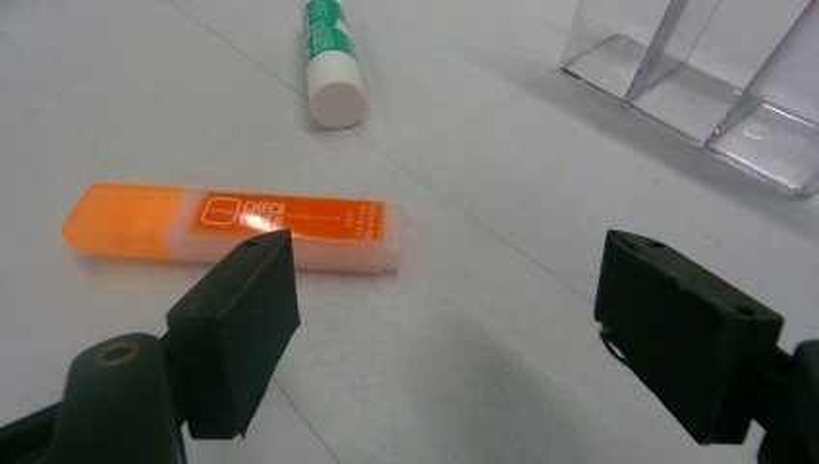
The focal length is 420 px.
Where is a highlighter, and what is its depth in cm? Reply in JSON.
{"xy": [132, 221], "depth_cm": 14.3}
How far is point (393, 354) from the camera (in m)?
0.134
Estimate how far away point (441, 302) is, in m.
0.145
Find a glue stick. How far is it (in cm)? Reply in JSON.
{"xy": [337, 99], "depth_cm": 18.6}
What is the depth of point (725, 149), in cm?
19.1
